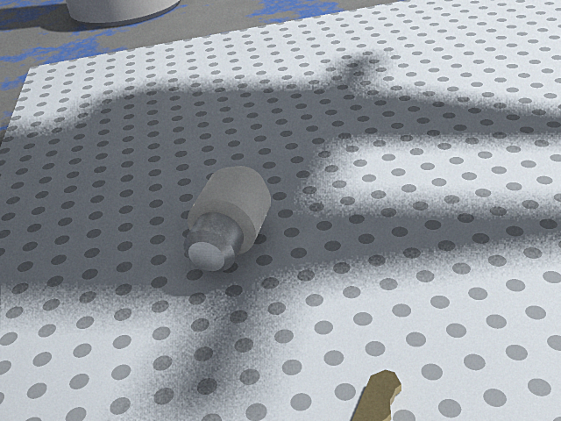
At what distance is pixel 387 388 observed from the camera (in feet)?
0.501

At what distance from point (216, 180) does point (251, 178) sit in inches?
0.45

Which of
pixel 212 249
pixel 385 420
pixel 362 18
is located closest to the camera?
pixel 385 420

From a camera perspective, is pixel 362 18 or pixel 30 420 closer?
pixel 30 420

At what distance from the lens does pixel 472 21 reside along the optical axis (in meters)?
0.347

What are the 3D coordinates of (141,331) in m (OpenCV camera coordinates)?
(-0.040, 0.035, 0.183)

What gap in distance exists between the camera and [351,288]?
187mm

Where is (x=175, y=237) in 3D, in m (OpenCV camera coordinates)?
(-0.036, 0.009, 0.218)

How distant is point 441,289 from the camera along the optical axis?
0.182m

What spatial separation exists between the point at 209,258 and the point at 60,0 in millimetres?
376

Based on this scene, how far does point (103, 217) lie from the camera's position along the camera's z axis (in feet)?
0.763

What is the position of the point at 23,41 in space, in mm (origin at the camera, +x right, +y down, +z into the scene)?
(-170, -111, 416)

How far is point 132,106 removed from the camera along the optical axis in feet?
1.012

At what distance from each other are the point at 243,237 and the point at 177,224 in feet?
0.125

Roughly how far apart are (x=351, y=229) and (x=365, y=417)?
0.249ft

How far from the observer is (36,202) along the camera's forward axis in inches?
9.72

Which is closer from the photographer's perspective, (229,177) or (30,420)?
(30,420)

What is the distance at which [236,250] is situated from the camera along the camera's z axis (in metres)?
0.190

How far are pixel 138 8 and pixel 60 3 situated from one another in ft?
0.341

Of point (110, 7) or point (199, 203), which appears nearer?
point (199, 203)

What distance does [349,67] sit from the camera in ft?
1.040

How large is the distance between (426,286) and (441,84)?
136mm

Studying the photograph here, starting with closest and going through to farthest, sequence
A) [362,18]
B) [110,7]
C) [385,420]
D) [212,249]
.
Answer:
[385,420]
[212,249]
[362,18]
[110,7]
